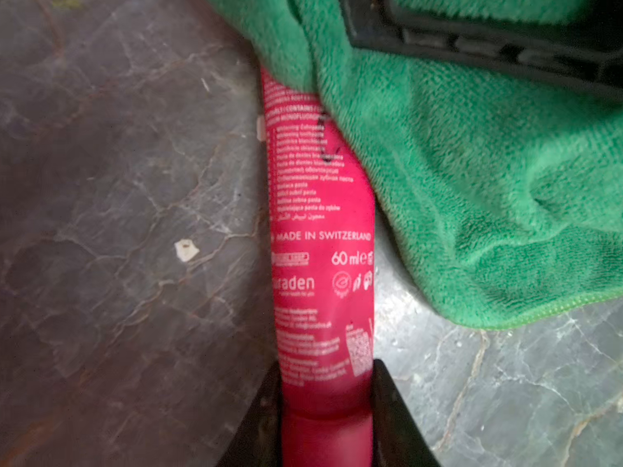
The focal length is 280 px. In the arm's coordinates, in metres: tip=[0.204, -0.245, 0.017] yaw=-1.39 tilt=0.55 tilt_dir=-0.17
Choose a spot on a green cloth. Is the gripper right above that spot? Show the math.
Green cloth: pixel (542, 190)
Going straight down, the gripper lands at: (327, 374)
Offset right in the image: about 0.060 m
Offset up in the image: about 0.057 m
Image right, in the arm's axes = (cos(yaw), sin(yaw)) = (cos(-1.39), sin(-1.39)) = (0.180, -0.984)
Image up, in the arm's axes = (-sin(yaw), cos(yaw)) = (0.984, 0.180)
Move = offset right * image right + offset up * image up = 0.060 * (0.180, -0.984) + 0.057 * (0.984, 0.180) = (0.067, -0.049) m
Target = tip + move = (0.204, -0.245) + (0.067, -0.049) = (0.271, -0.294) m
Distance to move = sqrt(0.067^2 + (-0.049)^2) = 0.083 m
Lined up (within 0.02 m)? 0.083 >= 0.02, so no
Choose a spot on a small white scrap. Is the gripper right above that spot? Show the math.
Small white scrap: pixel (188, 251)
Going straight down, the gripper lands at: (327, 374)
Offset right in the image: about -0.048 m
Offset up in the image: about 0.040 m
Image right, in the arm's axes = (cos(yaw), sin(yaw)) = (cos(-1.39), sin(-1.39)) = (0.180, -0.984)
Image up, in the arm's axes = (-sin(yaw), cos(yaw)) = (0.984, 0.180)
Move = offset right * image right + offset up * image up = -0.048 * (0.180, -0.984) + 0.040 * (0.984, 0.180) = (0.031, 0.054) m
Target = tip + move = (0.204, -0.245) + (0.031, 0.054) = (0.235, -0.191) m
Distance to move = sqrt(0.031^2 + 0.054^2) = 0.062 m
Lined up (within 0.02 m)? 0.062 >= 0.02, so no
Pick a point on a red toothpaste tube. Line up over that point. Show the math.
Red toothpaste tube: pixel (320, 190)
Going straight down, the gripper lands at: (327, 374)
Offset right in the image: about -0.006 m
Offset up in the image: about 0.057 m
Image right, in the arm's axes = (cos(yaw), sin(yaw)) = (cos(-1.39), sin(-1.39)) = (0.180, -0.984)
Image up, in the arm's axes = (-sin(yaw), cos(yaw)) = (0.984, 0.180)
Move = offset right * image right + offset up * image up = -0.006 * (0.180, -0.984) + 0.057 * (0.984, 0.180) = (0.055, 0.016) m
Target = tip + move = (0.204, -0.245) + (0.055, 0.016) = (0.259, -0.229) m
Distance to move = sqrt(0.055^2 + 0.016^2) = 0.057 m
Lined up before moving (within 0.02 m)? 0.057 >= 0.02, so no
